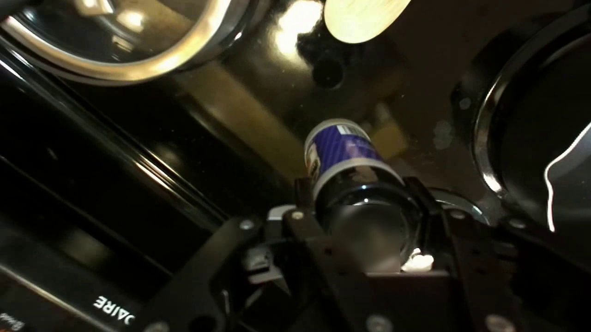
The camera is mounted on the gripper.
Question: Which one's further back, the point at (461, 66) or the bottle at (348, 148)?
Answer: The point at (461, 66)

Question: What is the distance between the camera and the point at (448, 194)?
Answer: Roughly 39.1 cm

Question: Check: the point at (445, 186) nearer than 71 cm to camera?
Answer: Yes

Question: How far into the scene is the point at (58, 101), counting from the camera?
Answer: Roughly 35.6 cm

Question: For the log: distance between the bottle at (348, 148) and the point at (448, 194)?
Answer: Roughly 25.2 cm

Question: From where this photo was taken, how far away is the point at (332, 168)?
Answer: Roughly 17.4 cm

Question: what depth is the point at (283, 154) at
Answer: Roughly 37.9 cm

